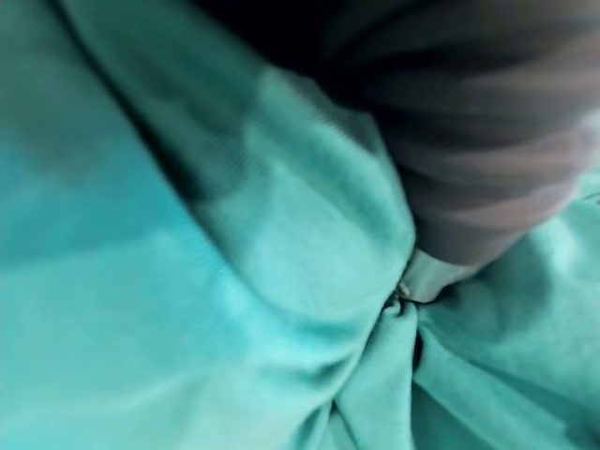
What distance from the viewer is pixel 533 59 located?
36 mm

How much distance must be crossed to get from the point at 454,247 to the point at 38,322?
3.16 inches

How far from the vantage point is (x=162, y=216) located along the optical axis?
52 mm

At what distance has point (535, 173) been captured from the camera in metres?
0.05

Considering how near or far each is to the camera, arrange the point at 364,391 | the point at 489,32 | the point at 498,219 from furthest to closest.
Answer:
the point at 364,391 > the point at 498,219 > the point at 489,32

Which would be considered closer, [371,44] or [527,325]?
[371,44]

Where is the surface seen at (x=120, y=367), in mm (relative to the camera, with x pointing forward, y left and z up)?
(51, 34, -24)

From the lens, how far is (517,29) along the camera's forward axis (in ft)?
0.11

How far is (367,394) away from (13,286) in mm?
86

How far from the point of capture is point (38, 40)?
2.02 inches

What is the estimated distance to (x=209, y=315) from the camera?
0.185 feet

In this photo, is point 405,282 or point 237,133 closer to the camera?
point 237,133

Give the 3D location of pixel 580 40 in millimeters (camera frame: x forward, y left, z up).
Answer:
(35, -34, 24)

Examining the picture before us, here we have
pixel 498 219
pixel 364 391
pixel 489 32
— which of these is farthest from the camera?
pixel 364 391

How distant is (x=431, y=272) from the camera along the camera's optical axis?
73mm

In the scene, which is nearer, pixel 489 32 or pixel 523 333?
pixel 489 32

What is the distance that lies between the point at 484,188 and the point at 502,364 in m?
0.05

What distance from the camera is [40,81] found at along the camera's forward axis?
50 millimetres

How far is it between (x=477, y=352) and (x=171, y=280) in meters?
0.08

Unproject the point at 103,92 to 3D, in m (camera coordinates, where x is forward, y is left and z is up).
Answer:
(0.053, 0.038, 0.026)

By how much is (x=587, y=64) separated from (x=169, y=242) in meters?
0.07

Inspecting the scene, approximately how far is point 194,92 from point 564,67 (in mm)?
57

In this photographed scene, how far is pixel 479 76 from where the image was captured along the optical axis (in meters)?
0.04
